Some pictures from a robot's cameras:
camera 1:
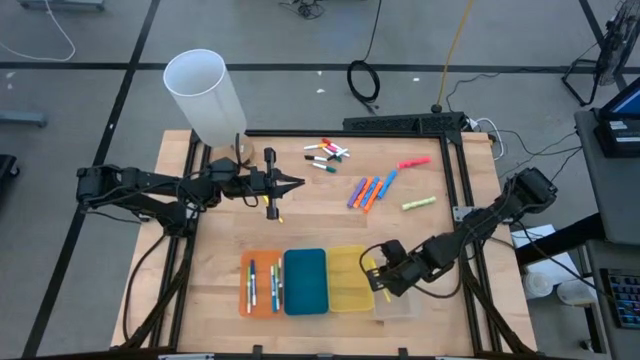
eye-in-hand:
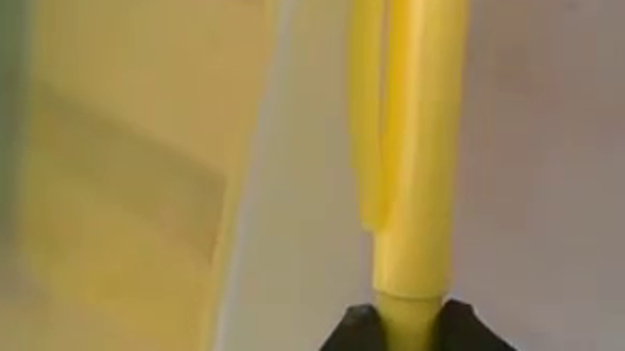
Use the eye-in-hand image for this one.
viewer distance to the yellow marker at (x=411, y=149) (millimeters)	97
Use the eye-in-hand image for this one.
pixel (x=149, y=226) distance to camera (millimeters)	194
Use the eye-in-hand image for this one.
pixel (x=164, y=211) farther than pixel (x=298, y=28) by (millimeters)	31
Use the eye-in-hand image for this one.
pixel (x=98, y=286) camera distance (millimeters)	209
